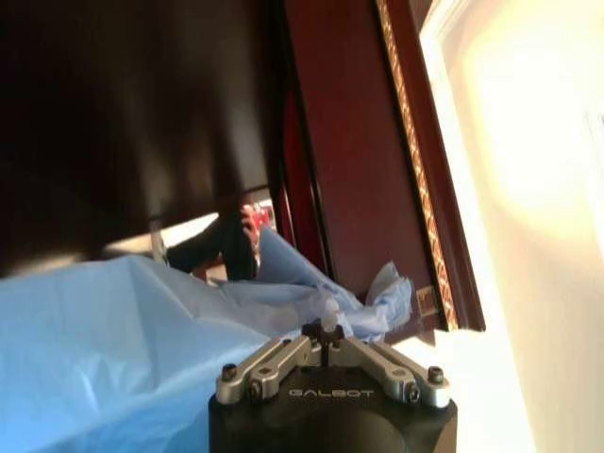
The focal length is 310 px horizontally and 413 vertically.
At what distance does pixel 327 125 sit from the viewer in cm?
40.8

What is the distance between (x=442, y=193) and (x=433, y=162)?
0.106 feet

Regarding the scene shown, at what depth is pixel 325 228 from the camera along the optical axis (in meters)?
0.392

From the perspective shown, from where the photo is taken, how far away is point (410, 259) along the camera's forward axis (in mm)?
397

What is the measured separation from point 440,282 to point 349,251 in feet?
0.383

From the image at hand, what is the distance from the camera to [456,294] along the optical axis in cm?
37.7

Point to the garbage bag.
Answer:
(142, 341)

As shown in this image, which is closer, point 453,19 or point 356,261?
point 356,261

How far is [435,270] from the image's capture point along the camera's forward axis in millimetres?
386

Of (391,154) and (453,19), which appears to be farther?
(453,19)

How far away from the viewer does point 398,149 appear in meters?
0.415

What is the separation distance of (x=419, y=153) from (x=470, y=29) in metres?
2.753

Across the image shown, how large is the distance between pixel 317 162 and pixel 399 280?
0.499 ft

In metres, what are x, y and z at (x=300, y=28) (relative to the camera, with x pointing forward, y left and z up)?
(0.418, 0.008, 0.205)

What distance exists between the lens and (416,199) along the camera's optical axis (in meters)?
0.406

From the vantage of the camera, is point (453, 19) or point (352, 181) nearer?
point (352, 181)

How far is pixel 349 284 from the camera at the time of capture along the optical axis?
38.3cm

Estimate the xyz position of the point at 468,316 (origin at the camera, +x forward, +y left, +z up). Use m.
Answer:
(0.372, -0.198, -0.080)
